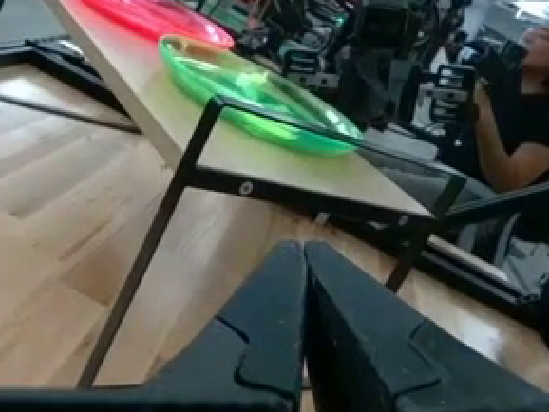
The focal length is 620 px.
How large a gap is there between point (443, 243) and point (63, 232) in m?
0.530

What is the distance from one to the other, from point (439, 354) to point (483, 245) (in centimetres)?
83.3

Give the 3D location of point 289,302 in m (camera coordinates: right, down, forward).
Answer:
(0.002, 0.012, 0.080)

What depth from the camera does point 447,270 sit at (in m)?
0.784

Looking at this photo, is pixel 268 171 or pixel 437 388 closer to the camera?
pixel 437 388

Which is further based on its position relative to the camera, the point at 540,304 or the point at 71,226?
the point at 540,304

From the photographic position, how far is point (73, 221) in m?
0.486

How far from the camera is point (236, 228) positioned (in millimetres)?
625

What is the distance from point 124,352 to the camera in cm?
38.2

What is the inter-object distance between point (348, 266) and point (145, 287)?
381 mm

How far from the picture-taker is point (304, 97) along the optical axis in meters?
0.498

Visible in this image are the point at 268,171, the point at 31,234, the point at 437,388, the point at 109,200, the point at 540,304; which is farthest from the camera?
the point at 540,304

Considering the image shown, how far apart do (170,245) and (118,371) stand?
0.177 meters

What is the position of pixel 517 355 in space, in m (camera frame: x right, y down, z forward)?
(0.263, 0.161, 0.686)

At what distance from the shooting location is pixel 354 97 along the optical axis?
570 mm

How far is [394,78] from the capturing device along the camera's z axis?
0.567m

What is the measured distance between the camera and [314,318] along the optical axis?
0.279ft

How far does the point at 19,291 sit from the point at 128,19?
229 mm

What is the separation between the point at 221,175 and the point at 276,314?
21.8 cm

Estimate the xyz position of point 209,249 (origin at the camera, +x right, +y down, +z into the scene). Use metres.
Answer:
(-0.059, 0.039, 0.559)

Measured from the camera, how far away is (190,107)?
0.364 metres

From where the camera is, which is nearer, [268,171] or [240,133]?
[268,171]

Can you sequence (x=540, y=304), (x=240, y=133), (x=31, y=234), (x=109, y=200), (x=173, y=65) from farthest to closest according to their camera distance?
1. (x=540, y=304)
2. (x=109, y=200)
3. (x=31, y=234)
4. (x=173, y=65)
5. (x=240, y=133)
